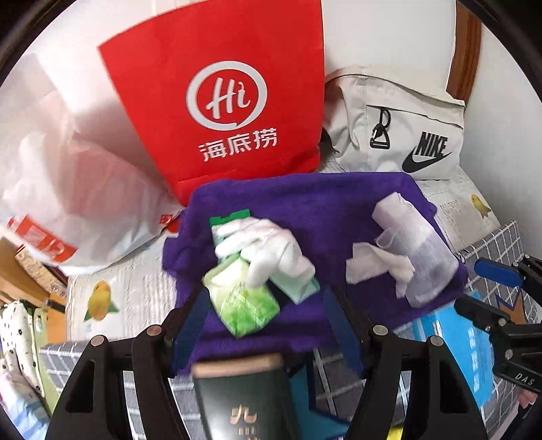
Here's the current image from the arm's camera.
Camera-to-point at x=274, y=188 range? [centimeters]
28.3
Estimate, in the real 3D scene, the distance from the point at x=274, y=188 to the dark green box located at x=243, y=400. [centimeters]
24.7
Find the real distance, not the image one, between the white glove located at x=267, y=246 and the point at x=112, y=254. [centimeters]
21.9
